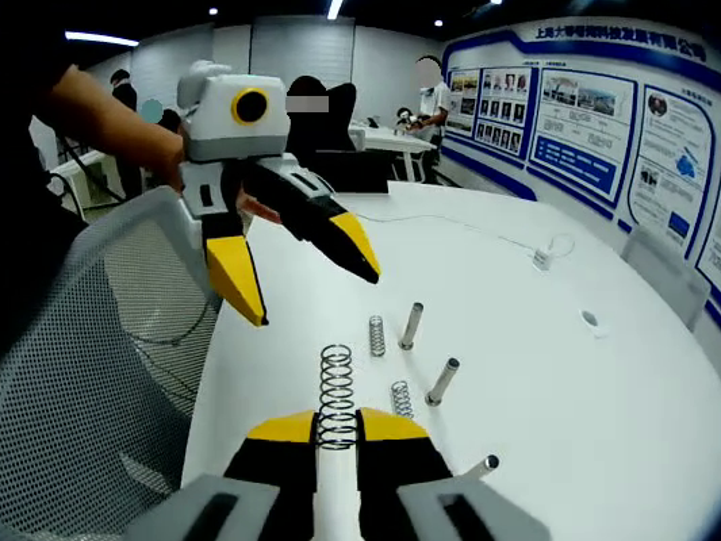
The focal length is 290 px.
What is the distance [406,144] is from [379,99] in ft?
9.139

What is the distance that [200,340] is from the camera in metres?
0.313

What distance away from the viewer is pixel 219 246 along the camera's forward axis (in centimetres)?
13.4

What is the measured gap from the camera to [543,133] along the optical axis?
216.0 centimetres

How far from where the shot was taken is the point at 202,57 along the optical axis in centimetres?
313.0

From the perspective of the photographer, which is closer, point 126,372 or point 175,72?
point 126,372

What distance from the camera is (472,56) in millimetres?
2970

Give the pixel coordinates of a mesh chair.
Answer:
[77, 388]

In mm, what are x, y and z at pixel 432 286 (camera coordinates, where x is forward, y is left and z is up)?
(422, -109, -23)

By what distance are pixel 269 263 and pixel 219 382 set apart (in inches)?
8.76

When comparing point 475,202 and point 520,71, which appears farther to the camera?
point 520,71

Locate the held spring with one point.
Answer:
(336,395)

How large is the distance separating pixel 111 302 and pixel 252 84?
9.33 inches

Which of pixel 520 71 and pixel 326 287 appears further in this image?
pixel 520 71

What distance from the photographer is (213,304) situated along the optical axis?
1.186 ft

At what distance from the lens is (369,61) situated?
381.7cm

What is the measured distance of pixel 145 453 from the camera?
16.3cm

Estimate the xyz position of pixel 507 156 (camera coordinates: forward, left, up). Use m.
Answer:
(2.775, -1.707, 1.306)

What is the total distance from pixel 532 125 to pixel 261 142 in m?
3.138
